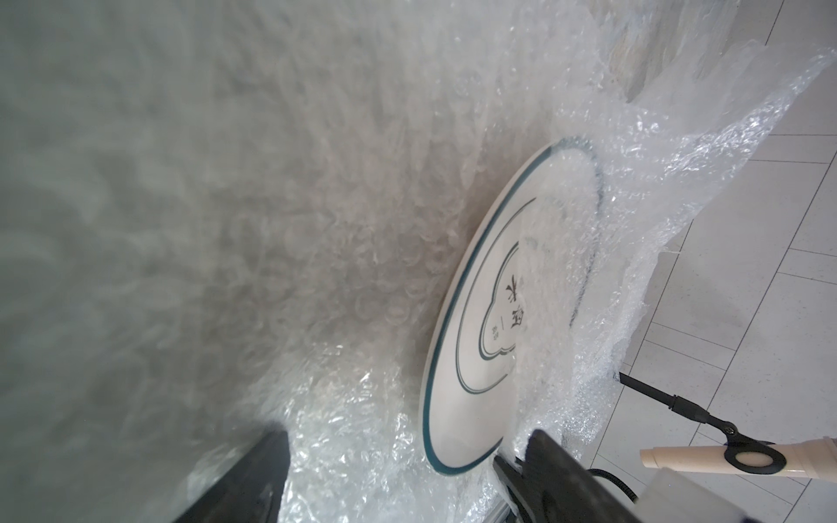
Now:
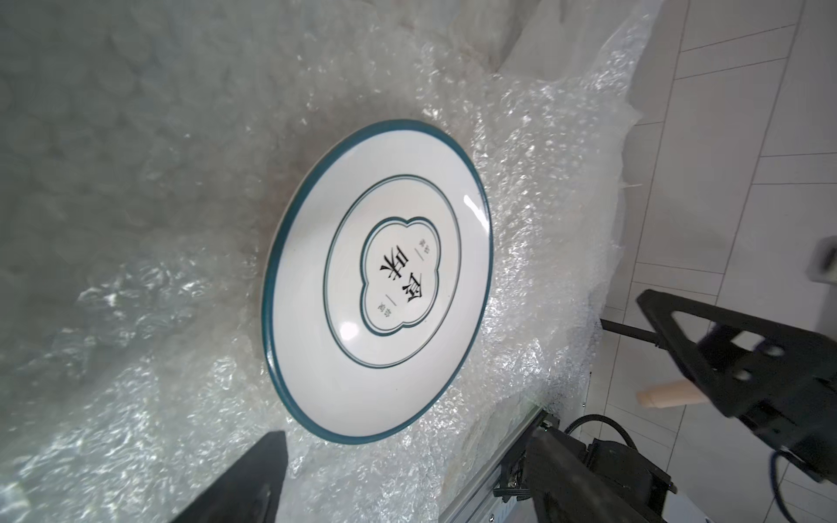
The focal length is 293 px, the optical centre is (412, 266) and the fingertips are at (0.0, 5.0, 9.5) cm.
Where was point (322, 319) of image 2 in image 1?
[455, 333]
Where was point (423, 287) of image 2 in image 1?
[524, 315]
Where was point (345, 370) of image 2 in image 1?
[452, 391]
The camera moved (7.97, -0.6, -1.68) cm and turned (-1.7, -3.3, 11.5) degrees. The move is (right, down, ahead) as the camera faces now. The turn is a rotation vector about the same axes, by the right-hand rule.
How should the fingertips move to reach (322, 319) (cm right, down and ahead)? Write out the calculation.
Same point in image 1: (455, 333)
Lens distortion: small
With the camera's turn undone = (455, 333) rotated by (1.7, 3.3, -11.5) degrees = (484, 313)
Disparity in x = 484 - 322 = 162 px
Pixels from centre = 484 - 412 = 72 px
Depth = (focal length * move right - pixels from centre * move ahead) / disparity = (293 * 7.97 - 72 * (-1.68)) / 162 = (2335.21 - (-120.96)) / 162 = 2456.17 / 162 = 15.2 cm
Right of the camera: about -4.6 cm
Down from the camera: about 2.6 cm
Offset = (right, down, depth) - fingertips = (-4.6, 2.6, 15.2) - (0.0, 5.0, 9.5) = (-4.6, -2.4, 5.7) cm
Between the fingers? no
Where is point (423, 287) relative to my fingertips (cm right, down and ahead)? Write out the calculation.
Same point in image 1: (524, 315)
Lens distortion: small
With the camera's turn undone = (524, 315) rotated by (1.7, 3.3, -11.5) degrees = (550, 282)
Disparity in x = 550 - 423 = 127 px
Pixels from centre = 550 - 412 = 138 px
Depth = (focal length * move right - pixels from centre * move ahead) / disparity = (293 * 7.97 - 138 * (-1.68)) / 127 = (2335.21 - (-231.84)) / 127 = 2567.05 / 127 = 20.2 cm
Right of the camera = (x - centre x) * depth / focal length = (423 - 412) * 20.2 / 293 = 0.8 cm
Down from the camera = (y - centre y) * depth / focal length = (287 - 266) * 20.2 / 293 = 1.4 cm
Offset = (right, down, depth) - fingertips = (0.8, 1.4, 20.2) - (0.0, 5.0, 9.5) = (0.8, -3.6, 10.7) cm
Between the fingers? no
